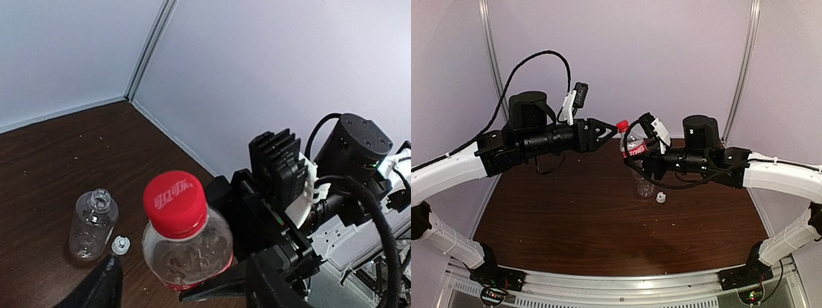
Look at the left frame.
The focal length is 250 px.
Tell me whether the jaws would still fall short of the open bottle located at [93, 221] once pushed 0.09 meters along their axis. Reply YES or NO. YES
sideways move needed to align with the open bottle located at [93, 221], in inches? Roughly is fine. 5 to the left
